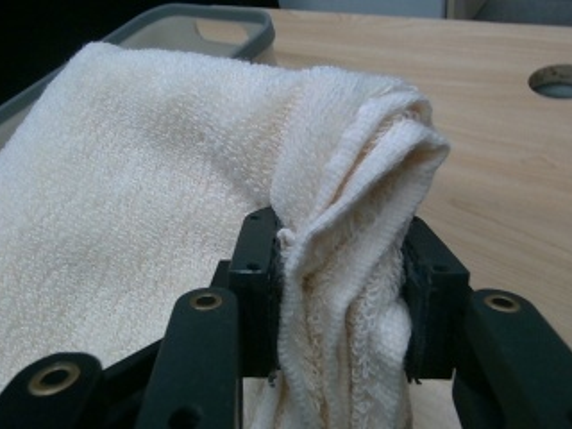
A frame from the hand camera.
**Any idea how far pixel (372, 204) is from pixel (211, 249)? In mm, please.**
50 mm

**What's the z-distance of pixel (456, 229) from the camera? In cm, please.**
25.1 cm

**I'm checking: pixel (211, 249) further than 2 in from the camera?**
Yes

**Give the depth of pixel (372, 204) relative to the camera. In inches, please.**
3.2 in

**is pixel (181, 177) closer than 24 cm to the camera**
Yes

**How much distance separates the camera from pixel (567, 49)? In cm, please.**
33.5 cm

